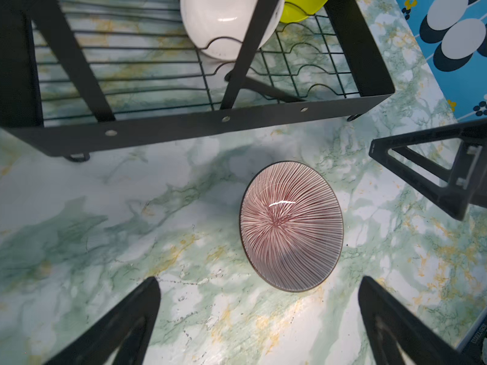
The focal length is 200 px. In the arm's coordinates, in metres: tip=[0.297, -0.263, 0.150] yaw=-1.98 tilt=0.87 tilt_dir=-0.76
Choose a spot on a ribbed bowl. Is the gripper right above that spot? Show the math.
Ribbed bowl: at (291, 218)
Going straight down, the gripper lands at: (205, 265)
Gap right in the image ≈ 0.098 m
Gap up in the image ≈ 0.049 m
Image right, in the arm's axes = (cos(yaw), sin(yaw)) = (cos(-1.98), sin(-1.98)) = (-0.398, -0.917)
Image up, in the arm's axes = (-sin(yaw), cos(yaw)) = (0.917, -0.398)
Move = gap right × image right + gap up × image up = 0.098 × (-0.398, -0.917) + 0.049 × (0.917, -0.398) = (0.006, -0.109) m
New position = tip + move = (0.297, -0.263) + (0.006, -0.109) = (0.303, -0.372) m
Distance to move = √(0.006² + (-0.109)²) = 0.109 m
Lined up (within 0.02 m)? 0.109 ≥ 0.02, so no
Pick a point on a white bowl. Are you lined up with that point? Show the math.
White bowl: at (212, 18)
Going straight down, the gripper lands at: (205, 265)
Gap right in the image ≈ -0.022 m (measured in the arm's xy plane; from this camera angle, the point appears right of the landing spot)
Gap up in the image ≈ 0.274 m
Image right, in the arm's axes = (cos(yaw), sin(yaw)) = (cos(-1.98), sin(-1.98)) = (-0.398, -0.917)
Image up, in the arm's axes = (-sin(yaw), cos(yaw)) = (0.917, -0.398)
Move = gap right × image right + gap up × image up = -0.022 × (-0.398, -0.917) + 0.274 × (0.917, -0.398) = (0.260, -0.089) m
New position = tip + move = (0.297, -0.263) + (0.260, -0.089) = (0.557, -0.352) m
Distance to move = √(0.260² + (-0.089)²) = 0.275 m
Lined up (within 0.02 m)? 0.275 ≥ 0.02, so no
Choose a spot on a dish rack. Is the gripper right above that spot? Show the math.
Dish rack: at (133, 67)
Going straight down, the gripper lands at: (205, 265)
Gap right in the image ≈ -0.103 m
Gap up in the image ≈ 0.205 m
Image right, in the arm's axes = (cos(yaw), sin(yaw)) = (cos(-1.98), sin(-1.98)) = (-0.398, -0.917)
Image up, in the arm's axes = (-sin(yaw), cos(yaw)) = (0.917, -0.398)
Move = gap right × image right + gap up × image up = -0.103 × (-0.398, -0.917) + 0.205 × (0.917, -0.398) = (0.229, 0.013) m
New position = tip + move = (0.297, -0.263) + (0.229, 0.013) = (0.526, -0.250) m
Distance to move = √(0.229² + 0.013²) = 0.229 m
Lined up (within 0.02 m)? 0.229 ≥ 0.02, so no
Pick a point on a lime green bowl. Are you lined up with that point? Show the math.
Lime green bowl: at (293, 15)
Going straight down, the gripper lands at: (205, 265)
Gap right in the image ≈ 0.108 m
Gap up in the image ≈ 0.359 m
Image right, in the arm's axes = (cos(yaw), sin(yaw)) = (cos(-1.98), sin(-1.98)) = (-0.398, -0.917)
Image up, in the arm's axes = (-sin(yaw), cos(yaw)) = (0.917, -0.398)
Move = gap right × image right + gap up × image up = 0.108 × (-0.398, -0.917) + 0.359 × (0.917, -0.398) = (0.286, -0.242) m
New position = tip + move = (0.297, -0.263) + (0.286, -0.242) = (0.583, -0.505) m
Distance to move = √(0.286² + (-0.242)²) = 0.375 m
Lined up (within 0.02 m)? 0.375 ≥ 0.02, so no
